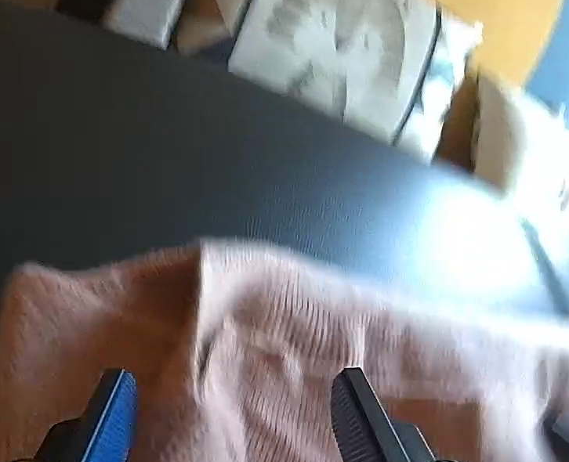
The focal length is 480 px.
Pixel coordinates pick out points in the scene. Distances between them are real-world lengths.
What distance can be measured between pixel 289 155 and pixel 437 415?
211 mm

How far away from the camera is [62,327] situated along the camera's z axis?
153 mm

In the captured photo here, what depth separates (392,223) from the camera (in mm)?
348

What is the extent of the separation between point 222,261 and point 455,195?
0.33 m

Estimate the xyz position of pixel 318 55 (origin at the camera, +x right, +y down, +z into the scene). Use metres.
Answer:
(0.061, -0.289, 0.759)

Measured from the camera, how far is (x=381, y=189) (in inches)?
14.80

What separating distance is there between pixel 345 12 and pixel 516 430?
721mm

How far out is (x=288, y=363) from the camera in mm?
180

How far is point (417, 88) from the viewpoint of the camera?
0.83 meters

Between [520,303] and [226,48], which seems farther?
[226,48]

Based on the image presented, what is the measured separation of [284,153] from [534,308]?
25.8 centimetres

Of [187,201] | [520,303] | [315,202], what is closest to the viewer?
[187,201]

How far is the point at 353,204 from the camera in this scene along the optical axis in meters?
0.34

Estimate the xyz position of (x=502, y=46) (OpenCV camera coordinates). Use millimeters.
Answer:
(490, -408, 935)

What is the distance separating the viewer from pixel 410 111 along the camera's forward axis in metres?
0.84

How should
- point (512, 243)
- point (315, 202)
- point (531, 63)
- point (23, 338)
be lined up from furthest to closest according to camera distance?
point (531, 63) → point (512, 243) → point (315, 202) → point (23, 338)

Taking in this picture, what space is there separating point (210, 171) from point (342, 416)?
199mm

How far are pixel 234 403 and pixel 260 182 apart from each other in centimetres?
16.9

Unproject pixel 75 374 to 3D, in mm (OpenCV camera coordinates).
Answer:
(-70, 48, 146)

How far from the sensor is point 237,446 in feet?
0.49

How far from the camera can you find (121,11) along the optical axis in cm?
43.2

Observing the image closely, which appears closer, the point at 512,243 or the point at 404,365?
the point at 404,365

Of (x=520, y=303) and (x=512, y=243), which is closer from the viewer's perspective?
(x=520, y=303)
